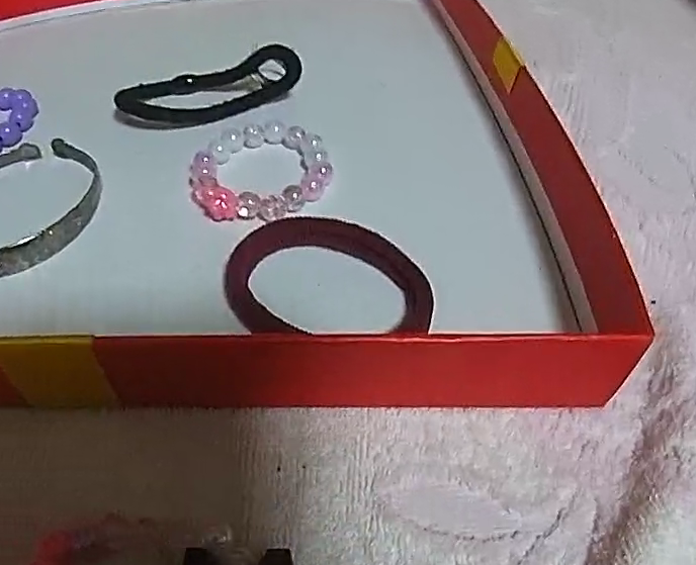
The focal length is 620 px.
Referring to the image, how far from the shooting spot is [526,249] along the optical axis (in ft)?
0.616

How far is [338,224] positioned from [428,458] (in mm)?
70

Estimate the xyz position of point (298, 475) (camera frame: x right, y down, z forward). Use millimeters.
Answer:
(-11, 43, 134)

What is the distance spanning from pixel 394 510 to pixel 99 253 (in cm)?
11.0

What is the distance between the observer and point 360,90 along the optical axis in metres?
0.242

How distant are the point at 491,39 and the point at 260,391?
0.607 ft

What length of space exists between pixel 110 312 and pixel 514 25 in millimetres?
277

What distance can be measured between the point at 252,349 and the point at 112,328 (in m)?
0.051

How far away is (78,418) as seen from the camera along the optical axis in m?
0.138

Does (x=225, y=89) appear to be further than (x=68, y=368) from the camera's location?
Yes

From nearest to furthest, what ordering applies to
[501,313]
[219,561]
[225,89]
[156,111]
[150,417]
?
[219,561] → [150,417] → [501,313] → [156,111] → [225,89]

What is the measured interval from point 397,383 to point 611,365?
0.174 ft

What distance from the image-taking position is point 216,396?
13.8 centimetres

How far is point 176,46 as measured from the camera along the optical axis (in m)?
0.265

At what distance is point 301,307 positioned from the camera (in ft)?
0.532

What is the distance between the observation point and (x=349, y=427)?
143mm

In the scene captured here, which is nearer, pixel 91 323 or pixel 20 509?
pixel 20 509

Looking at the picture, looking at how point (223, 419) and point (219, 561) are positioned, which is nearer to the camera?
point (219, 561)

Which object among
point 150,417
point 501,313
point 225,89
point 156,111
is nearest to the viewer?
point 150,417

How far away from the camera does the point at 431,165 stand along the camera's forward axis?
0.211 m

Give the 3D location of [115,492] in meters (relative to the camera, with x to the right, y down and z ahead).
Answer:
(-0.052, 0.047, 0.127)

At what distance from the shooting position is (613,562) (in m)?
0.125

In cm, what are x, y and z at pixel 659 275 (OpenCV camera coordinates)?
(10.9, -0.7, 19.9)
